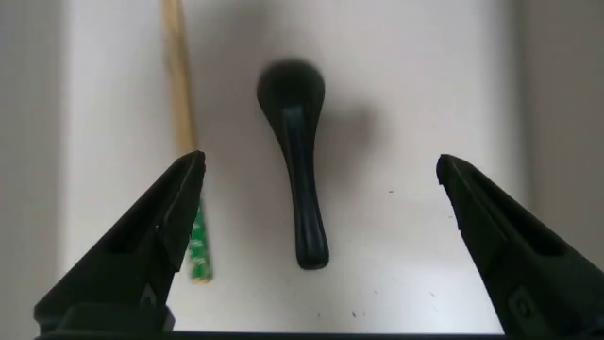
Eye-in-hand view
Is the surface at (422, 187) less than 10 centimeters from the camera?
Nope
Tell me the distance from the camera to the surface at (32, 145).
19.4 centimeters
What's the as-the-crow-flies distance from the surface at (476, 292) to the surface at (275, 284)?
13.8 centimeters
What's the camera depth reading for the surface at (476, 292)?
21.0 centimeters
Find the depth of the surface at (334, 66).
23.1 centimeters
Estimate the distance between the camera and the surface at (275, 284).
21.4 centimeters
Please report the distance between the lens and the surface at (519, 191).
21.4 centimeters
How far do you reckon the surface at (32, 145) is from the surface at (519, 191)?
32.4 centimeters
